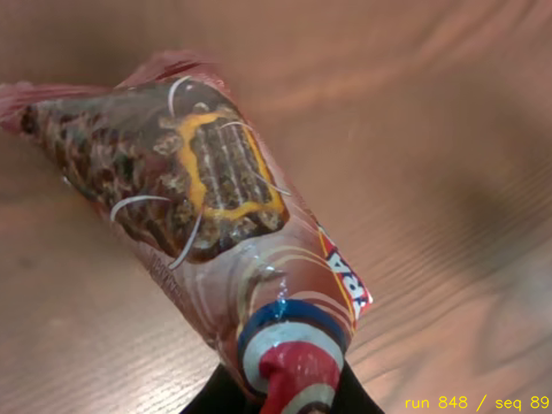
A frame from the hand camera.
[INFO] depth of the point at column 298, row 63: 24.2 centimetres
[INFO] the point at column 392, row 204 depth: 25.2 centimetres
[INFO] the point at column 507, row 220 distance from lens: 28.1 centimetres
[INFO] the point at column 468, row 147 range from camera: 27.6 centimetres
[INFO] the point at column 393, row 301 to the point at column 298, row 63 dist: 16.8 centimetres
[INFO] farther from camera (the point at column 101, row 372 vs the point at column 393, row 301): The point at column 393, row 301
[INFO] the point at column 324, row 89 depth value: 24.6 centimetres
